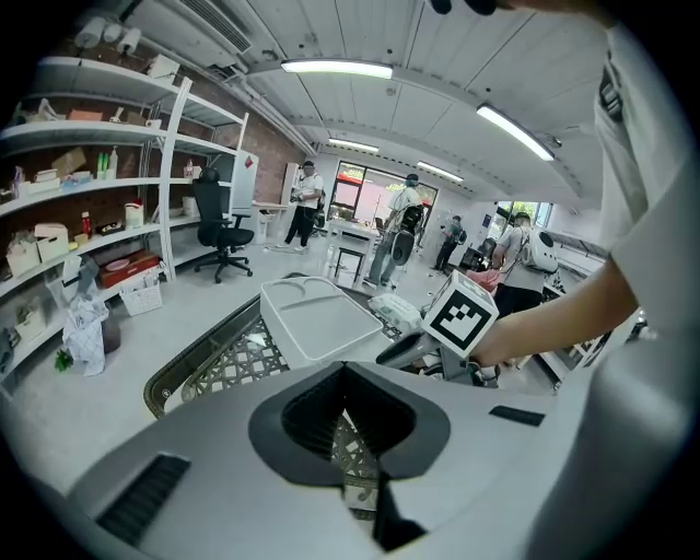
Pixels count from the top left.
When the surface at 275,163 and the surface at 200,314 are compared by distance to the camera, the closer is the surface at 200,314.
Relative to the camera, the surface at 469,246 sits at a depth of 474 centimeters.
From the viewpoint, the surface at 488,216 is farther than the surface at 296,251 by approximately 130 centimeters.
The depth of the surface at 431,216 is 475 centimeters.
